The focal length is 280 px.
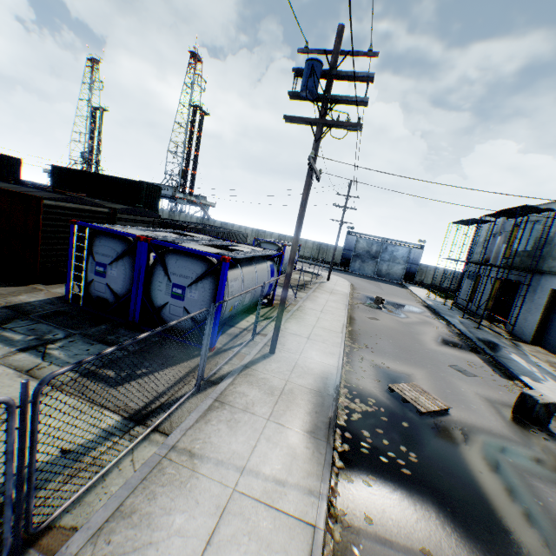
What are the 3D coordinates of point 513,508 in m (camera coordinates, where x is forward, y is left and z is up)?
(5.44, -4.61, -4.51)

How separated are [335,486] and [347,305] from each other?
14817mm

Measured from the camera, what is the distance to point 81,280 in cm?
1000

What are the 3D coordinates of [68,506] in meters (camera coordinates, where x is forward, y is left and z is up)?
(3.60, 2.72, -2.95)

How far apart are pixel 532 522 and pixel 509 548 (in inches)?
43.7

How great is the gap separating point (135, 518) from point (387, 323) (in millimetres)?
16175

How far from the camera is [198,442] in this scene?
17.1 feet

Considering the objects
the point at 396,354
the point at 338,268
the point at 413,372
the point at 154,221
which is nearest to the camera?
the point at 413,372

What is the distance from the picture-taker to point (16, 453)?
4.29 meters

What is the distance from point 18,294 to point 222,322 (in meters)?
7.46

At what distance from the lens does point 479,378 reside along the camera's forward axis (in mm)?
11633

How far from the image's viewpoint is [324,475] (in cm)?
505

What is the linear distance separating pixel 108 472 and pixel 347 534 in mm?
3821

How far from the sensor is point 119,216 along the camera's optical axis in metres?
14.2

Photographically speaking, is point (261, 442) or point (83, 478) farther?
point (261, 442)

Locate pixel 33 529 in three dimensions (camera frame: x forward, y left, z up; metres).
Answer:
(3.18, 2.80, -2.88)

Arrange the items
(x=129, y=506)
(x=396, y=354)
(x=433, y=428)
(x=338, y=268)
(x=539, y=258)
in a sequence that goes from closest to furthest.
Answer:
(x=129, y=506), (x=433, y=428), (x=396, y=354), (x=539, y=258), (x=338, y=268)

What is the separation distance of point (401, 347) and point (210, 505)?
1162 centimetres

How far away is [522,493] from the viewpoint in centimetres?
588

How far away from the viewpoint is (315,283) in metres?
25.4

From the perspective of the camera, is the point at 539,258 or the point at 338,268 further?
the point at 338,268

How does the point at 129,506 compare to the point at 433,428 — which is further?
the point at 433,428

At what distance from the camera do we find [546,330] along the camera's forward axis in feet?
59.8
